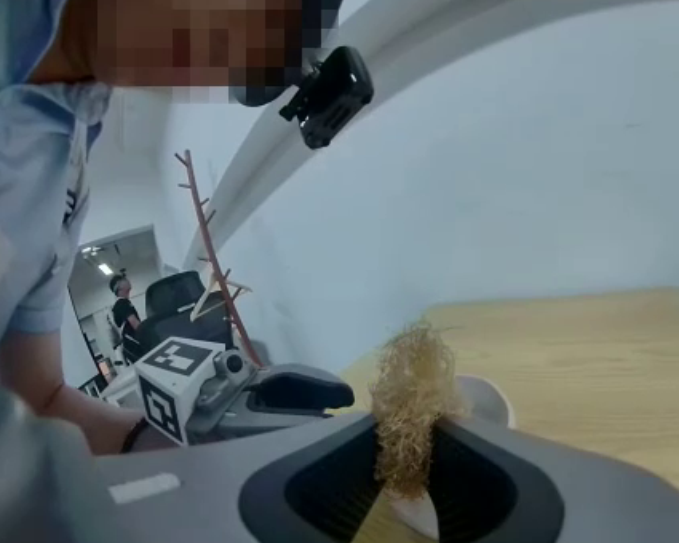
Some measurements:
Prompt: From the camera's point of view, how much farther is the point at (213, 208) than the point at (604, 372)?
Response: Roughly 1236 mm.

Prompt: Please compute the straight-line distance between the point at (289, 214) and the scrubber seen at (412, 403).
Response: Roughly 985 mm.

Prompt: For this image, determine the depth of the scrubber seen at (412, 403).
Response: Roughly 82 mm.

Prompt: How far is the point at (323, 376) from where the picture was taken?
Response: Roughly 214 mm.

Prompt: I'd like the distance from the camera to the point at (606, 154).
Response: Roughly 246 mm.

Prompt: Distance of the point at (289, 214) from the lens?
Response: Roughly 998 mm.

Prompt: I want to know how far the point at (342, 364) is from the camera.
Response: Roughly 1065 mm.

